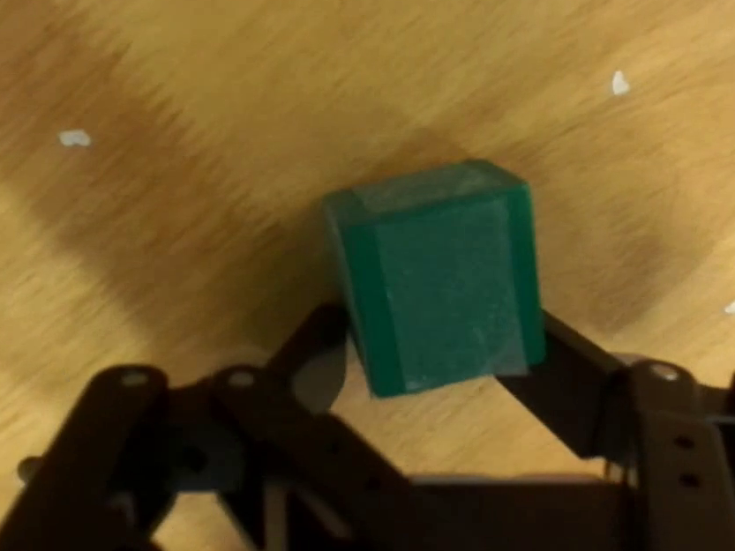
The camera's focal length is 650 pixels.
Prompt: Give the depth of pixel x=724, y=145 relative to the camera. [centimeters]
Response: roughly 16.1 centimetres

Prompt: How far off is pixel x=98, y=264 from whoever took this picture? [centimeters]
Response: roughly 14.4 centimetres

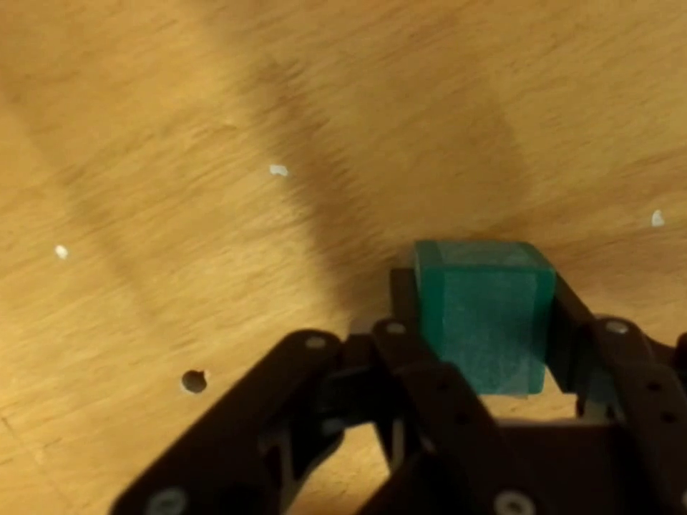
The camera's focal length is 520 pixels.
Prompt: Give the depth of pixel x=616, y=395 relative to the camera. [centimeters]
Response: roughly 9.2 centimetres

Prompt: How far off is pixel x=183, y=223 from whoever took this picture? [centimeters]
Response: roughly 18.2 centimetres

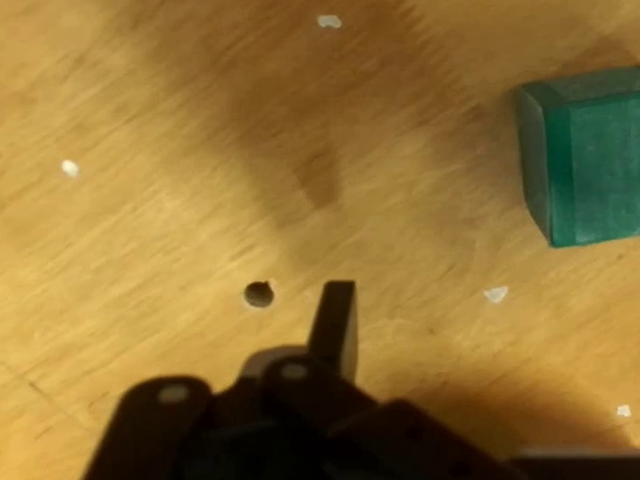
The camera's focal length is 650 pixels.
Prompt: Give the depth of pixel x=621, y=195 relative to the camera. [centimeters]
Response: roughly 15.7 centimetres

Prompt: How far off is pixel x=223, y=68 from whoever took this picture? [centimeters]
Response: roughly 18.3 centimetres

